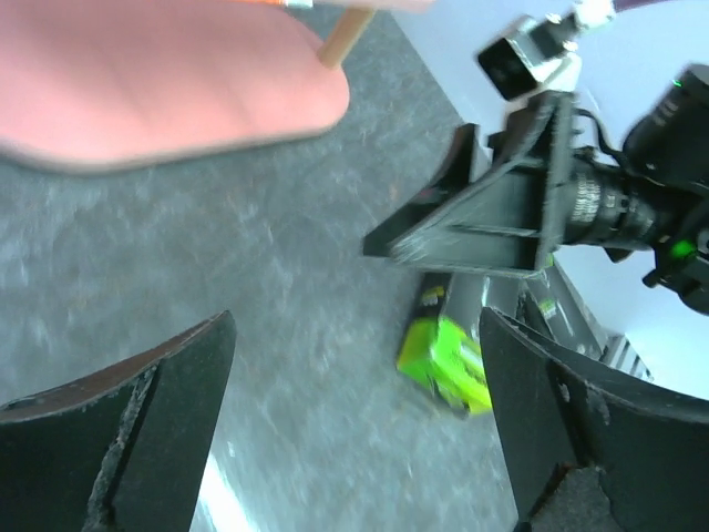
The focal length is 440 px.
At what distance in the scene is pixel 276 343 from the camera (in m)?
0.371

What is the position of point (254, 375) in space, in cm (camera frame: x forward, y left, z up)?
(34.8, 8.6, -8.6)

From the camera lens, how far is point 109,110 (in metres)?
0.340

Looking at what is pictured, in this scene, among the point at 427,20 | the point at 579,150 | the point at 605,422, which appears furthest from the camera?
the point at 427,20

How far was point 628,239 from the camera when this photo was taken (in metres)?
0.278

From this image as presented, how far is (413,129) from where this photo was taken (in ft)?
2.081

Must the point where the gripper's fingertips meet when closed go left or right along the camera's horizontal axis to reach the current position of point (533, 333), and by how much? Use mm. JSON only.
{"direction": "right", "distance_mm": 49}

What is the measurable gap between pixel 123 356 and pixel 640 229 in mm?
355

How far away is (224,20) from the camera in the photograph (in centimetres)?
45.7

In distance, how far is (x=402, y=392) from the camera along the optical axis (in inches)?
16.71

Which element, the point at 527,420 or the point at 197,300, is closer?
the point at 527,420

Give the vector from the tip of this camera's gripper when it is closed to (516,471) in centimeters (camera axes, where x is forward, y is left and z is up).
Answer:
(-3.4, -4.3, -3.6)

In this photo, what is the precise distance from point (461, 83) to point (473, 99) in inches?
1.37

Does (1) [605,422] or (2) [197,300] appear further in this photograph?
(2) [197,300]

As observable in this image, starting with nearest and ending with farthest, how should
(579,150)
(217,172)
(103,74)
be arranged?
(579,150)
(103,74)
(217,172)

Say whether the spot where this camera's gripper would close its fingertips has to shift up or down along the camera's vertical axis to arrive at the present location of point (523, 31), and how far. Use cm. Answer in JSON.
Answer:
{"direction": "up", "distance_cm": 15.7}

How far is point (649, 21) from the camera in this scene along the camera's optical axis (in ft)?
1.835

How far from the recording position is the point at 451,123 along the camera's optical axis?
70.5 centimetres

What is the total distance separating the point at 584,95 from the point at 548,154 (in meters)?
0.507

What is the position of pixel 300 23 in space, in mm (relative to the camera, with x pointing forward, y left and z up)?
(532, 74, 301)

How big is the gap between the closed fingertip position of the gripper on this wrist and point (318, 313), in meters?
0.262

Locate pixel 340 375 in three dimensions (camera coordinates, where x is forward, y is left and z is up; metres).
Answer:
(0.393, 0.018, -0.097)

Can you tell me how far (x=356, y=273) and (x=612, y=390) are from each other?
38.0 cm

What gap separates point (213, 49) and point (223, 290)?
0.817 ft

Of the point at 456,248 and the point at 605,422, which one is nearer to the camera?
the point at 605,422

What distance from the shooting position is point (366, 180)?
527 mm
